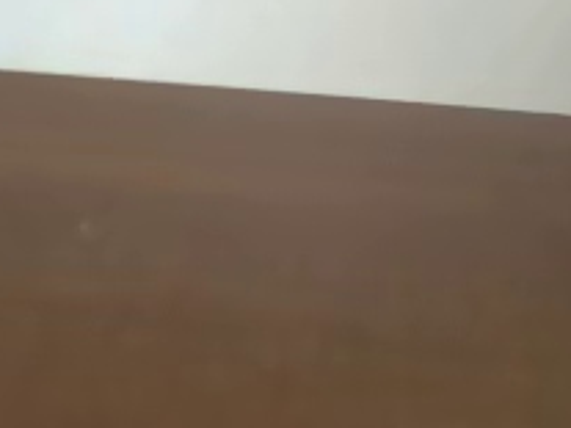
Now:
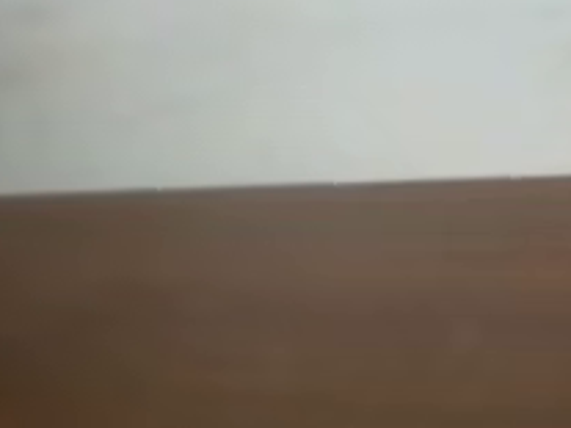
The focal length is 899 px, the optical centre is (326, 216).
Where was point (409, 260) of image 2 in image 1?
[35, 156]
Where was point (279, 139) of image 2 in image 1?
out of view
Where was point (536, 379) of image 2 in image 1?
[156, 280]
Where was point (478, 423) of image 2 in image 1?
[85, 321]
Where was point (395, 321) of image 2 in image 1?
[8, 215]
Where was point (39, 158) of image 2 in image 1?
out of view
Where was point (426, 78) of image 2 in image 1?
out of view
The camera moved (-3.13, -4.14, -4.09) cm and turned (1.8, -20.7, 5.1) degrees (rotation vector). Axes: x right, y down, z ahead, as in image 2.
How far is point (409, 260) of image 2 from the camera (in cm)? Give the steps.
In image 1: (35, 156)
Lens distortion: small
Without the rotation = (35, 156) rotated by (-1.8, 20.7, -5.1) degrees = (366, 197)
Disparity in y = 197 - 260 = -63 px
Pixels from centre = 197 - 216 = -19 px
Depth = (focal length × move down - pixels from centre × move ahead) / disparity = (899 × (-4.14) - (-19) × (-4.09)) / (-63) = (-3721.86 - 77.71) / (-63) = -3799.57 / (-63) = 60.3 cm
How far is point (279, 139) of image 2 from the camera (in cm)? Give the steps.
In image 1: out of view, so can't triangulate
Estimated depth ≈ 72.5 cm
